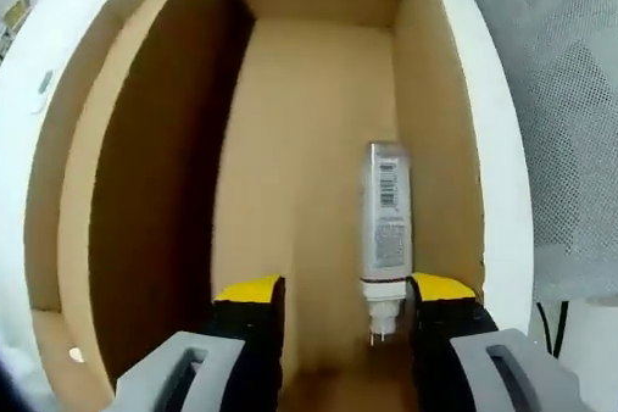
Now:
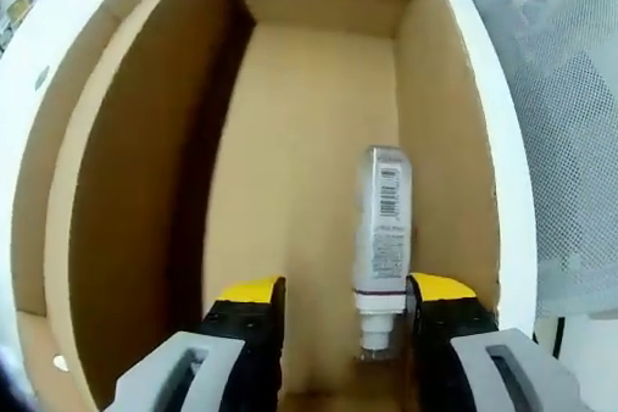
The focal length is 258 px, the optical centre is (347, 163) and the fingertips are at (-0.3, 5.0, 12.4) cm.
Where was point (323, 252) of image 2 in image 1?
[328, 242]
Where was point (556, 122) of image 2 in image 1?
[553, 109]
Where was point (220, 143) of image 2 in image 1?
[224, 141]
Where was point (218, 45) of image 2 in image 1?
[220, 44]
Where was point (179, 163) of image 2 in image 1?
[187, 163]
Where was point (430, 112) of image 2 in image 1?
[424, 106]
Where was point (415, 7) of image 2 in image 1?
[409, 3]
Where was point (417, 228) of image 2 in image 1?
[415, 217]
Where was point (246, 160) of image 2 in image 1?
[251, 157]
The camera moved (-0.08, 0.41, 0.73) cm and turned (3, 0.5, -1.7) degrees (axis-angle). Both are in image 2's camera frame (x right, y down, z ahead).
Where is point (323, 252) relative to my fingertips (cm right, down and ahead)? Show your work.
Same point in image 1: (328, 242)
Lens distortion: small
Corrected for the turn = (328, 242) rotated by (-3, -0.5, 1.7) degrees = (323, 256)
Parallax in y = 256 - 252 = 4 px, too small to triangulate
Estimated depth ~ 14.5 cm
Right of the camera ~ -1.4 cm
Down from the camera ~ 5.3 cm
Offset = (right, down, depth) - fingertips = (-1.4, 5.3, 14.5) - (-0.3, 5.0, 12.4) = (-1.1, 0.3, 2.1) cm
Would the fingertips close on that exact spot? no
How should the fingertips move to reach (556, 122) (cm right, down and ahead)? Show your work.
Same point in image 1: (553, 109)
Lens distortion: too large to triangulate
Estimated depth ~ 20.6 cm
Right of the camera ~ 22.4 cm
Down from the camera ~ -4.4 cm
Offset = (right, down, depth) - fingertips = (22.4, -4.4, 20.6) - (-0.3, 5.0, 12.4) = (22.7, -9.4, 8.2) cm
Would the fingertips close on that exact spot? no
